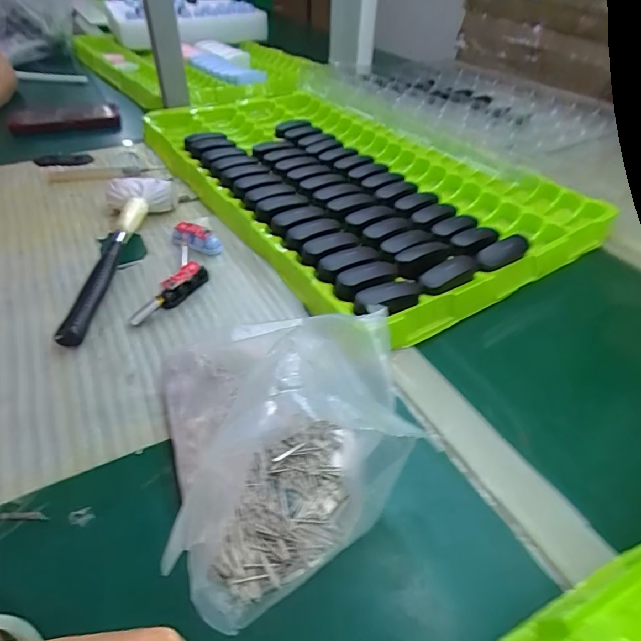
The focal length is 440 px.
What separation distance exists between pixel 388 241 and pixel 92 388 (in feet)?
0.980

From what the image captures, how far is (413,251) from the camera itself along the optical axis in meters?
0.435

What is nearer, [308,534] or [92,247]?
[308,534]

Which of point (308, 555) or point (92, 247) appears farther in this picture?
point (92, 247)

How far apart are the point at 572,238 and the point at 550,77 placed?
896 millimetres

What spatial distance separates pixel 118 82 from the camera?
0.841m

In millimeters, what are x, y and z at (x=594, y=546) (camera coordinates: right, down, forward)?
(169, 140, 273)

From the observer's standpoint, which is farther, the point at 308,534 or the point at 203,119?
the point at 203,119

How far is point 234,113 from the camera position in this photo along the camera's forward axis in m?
0.720

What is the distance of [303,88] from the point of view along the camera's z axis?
782 millimetres

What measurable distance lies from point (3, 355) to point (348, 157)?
449 millimetres

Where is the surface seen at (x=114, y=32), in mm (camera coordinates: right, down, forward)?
(-466, -649, 996)

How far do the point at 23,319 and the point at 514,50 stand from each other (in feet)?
4.074

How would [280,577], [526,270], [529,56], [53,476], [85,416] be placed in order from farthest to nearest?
1. [529,56]
2. [526,270]
3. [85,416]
4. [53,476]
5. [280,577]

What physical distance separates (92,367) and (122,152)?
431mm

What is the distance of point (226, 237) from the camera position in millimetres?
484

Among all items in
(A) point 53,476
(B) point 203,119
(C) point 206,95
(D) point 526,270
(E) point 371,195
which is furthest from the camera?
(C) point 206,95

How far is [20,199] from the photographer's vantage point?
0.549m

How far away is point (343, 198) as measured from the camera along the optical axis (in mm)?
508

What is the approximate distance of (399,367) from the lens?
370mm

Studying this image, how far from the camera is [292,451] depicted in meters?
0.303

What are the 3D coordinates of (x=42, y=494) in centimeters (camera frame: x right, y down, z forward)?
(-17.9, 11.2, 28.4)

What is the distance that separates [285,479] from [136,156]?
1.824ft
